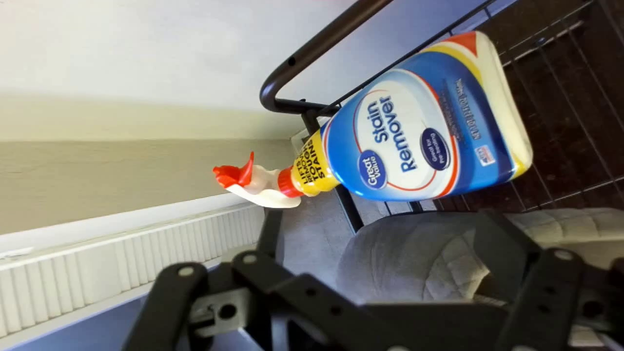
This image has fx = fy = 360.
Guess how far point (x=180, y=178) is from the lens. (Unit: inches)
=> around 46.9 in
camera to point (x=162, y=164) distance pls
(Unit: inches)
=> around 45.8 in
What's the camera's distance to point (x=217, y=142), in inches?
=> around 56.5 in
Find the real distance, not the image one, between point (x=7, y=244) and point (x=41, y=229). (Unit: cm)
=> around 8.9 cm
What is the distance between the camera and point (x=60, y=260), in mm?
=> around 1117 mm
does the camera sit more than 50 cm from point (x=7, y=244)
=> yes
